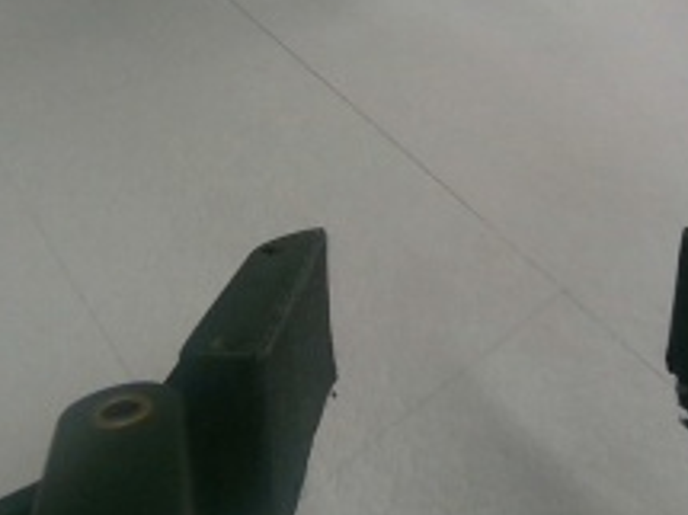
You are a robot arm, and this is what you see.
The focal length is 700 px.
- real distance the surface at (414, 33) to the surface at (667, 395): 14.3 centimetres
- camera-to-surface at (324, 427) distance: 15.4 centimetres
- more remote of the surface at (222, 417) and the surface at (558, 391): the surface at (558, 391)
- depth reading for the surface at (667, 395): 14.6 centimetres
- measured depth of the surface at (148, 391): 7.3 centimetres
